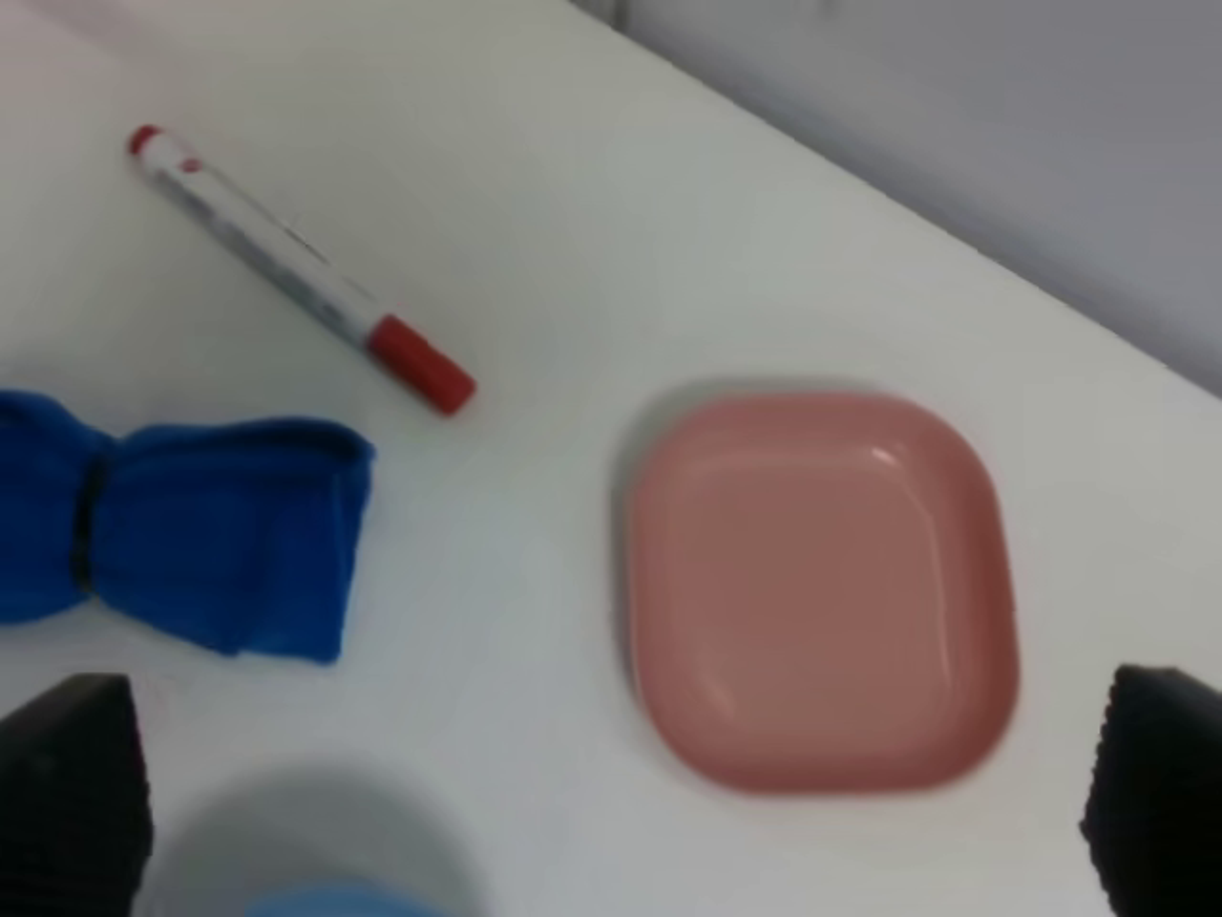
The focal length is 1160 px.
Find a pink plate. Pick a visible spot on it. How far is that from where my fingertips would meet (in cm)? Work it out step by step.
Where the fingertips would meet: at (639, 749), depth ≈ 12.0 cm
Pink plate: at (821, 583), depth ≈ 39.8 cm
Ahead = object depth - fingertip depth = 39.8 - 12.0 = 27.8 cm
Right of the fingertips ≈ 6.8 cm
Down from the fingertips ≈ 1.2 cm
Distance = sqrt(ahead^2 + right^2 + down^2) = sqrt(27.8^2 + 6.8^2 + 1.2^2) = 28.6 cm
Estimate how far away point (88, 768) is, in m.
0.105
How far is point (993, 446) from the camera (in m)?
0.426
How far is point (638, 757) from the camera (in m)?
0.373
